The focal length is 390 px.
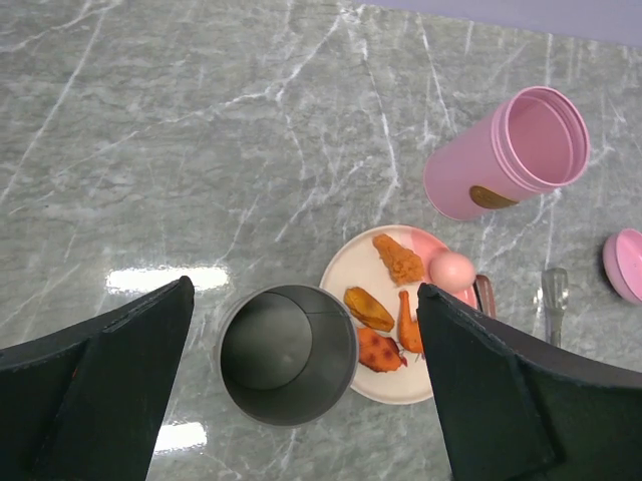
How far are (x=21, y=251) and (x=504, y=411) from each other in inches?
17.95

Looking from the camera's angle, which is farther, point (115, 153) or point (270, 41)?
point (270, 41)

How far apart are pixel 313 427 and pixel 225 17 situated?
0.503m

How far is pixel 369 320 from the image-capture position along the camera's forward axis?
0.446 metres

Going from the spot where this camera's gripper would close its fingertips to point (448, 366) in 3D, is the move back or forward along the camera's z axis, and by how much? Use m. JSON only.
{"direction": "back", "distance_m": 0.036}

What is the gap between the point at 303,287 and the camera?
0.306 m

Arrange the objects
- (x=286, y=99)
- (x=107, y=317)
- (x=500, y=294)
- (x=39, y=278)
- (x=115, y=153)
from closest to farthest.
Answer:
(x=107, y=317) < (x=39, y=278) < (x=115, y=153) < (x=286, y=99) < (x=500, y=294)

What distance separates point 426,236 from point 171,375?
41.0 cm

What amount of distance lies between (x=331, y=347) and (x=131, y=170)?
28.6 cm

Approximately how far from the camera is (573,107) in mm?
405

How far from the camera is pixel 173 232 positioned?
0.428 m

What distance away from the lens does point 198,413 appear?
40.3 cm

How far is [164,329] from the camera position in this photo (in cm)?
12.2

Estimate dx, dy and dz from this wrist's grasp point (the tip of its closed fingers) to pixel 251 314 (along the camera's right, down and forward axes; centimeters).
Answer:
(-6.9, 6.0, 27.9)

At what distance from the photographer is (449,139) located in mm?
546

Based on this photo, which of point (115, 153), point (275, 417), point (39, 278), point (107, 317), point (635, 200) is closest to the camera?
point (107, 317)

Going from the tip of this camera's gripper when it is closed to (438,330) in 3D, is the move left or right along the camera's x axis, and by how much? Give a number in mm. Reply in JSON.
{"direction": "right", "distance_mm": 43}

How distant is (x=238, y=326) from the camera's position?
42.3 cm

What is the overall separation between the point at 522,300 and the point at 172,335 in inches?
20.41

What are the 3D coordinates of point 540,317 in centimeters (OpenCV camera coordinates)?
(30.2, 10.2, 53.3)

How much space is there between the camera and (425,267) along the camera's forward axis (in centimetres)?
49.1

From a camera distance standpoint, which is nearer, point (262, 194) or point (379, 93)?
point (262, 194)

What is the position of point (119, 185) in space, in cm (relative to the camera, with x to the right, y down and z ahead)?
(-21.6, -6.2, 42.2)

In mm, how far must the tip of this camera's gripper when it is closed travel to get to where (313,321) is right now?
291

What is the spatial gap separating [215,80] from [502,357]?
1.564ft

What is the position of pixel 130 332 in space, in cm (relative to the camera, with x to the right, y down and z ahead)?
(-4.9, 2.3, 10.1)

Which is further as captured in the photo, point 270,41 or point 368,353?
point 270,41
